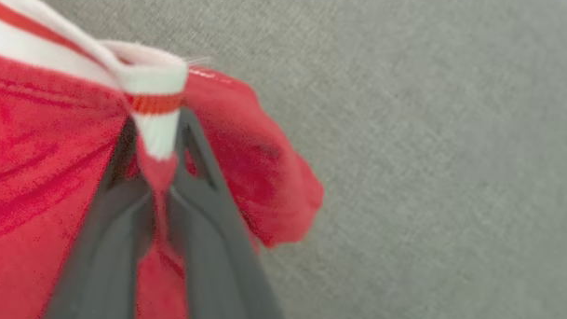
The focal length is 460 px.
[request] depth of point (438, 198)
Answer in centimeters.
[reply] approximately 23.1 cm
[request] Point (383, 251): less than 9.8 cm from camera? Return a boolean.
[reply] false
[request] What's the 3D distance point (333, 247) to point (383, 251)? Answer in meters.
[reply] approximately 0.023 m
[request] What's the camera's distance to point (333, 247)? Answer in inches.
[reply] approximately 8.1 in
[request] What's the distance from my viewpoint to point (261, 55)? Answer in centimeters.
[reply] approximately 20.0 cm
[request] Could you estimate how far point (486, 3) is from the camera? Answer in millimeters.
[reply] approximately 264 mm
